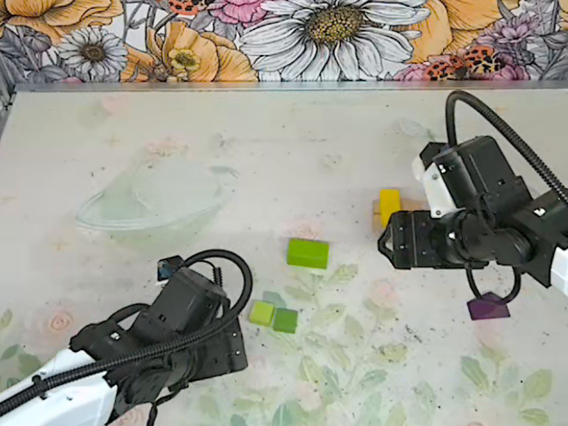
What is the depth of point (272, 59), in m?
1.234
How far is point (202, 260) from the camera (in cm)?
76.6
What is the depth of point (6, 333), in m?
0.927
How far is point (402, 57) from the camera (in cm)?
123.6
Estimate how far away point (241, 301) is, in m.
0.679
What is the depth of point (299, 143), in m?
1.161
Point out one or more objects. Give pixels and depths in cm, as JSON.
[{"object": "large green block", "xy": [305, 253], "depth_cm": 101.7}]
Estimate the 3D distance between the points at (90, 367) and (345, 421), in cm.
40.7
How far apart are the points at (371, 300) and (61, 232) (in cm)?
49.6
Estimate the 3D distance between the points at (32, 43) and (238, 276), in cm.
59.3
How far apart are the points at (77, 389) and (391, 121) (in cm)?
78.9
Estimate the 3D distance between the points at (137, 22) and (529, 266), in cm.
82.3
